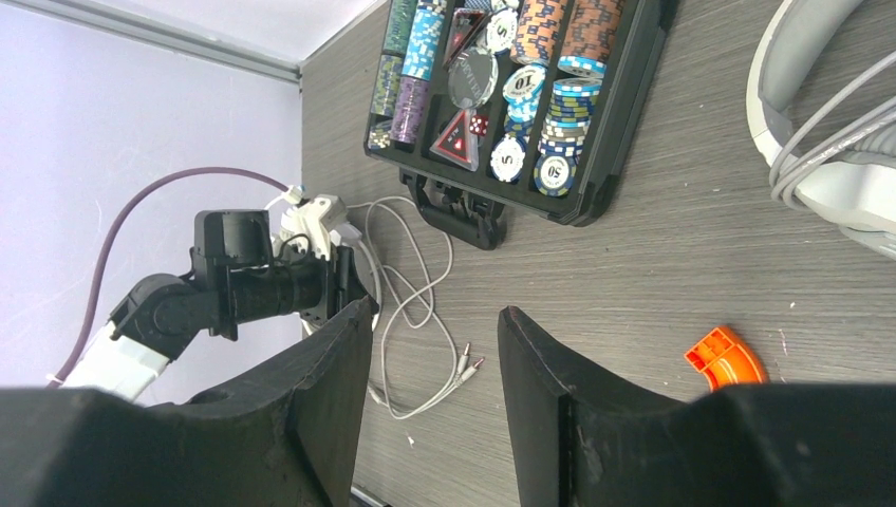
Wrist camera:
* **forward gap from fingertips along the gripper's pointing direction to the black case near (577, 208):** 18 centimeters
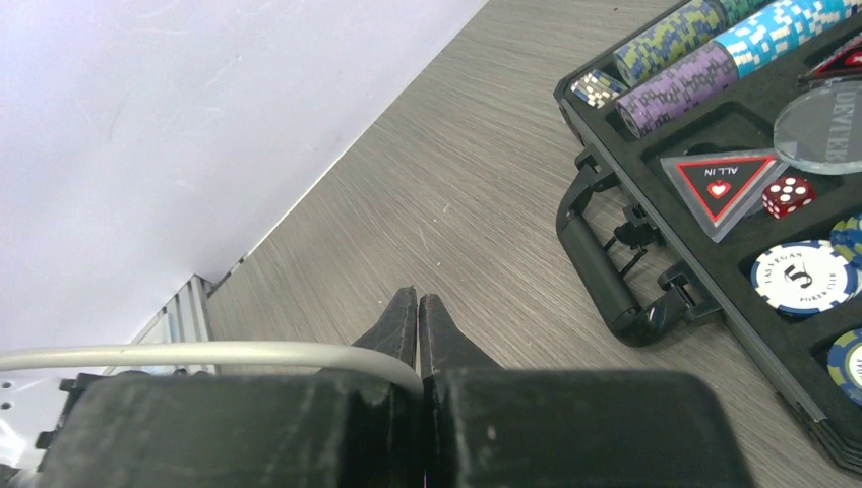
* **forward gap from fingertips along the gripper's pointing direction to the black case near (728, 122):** 17 centimeters
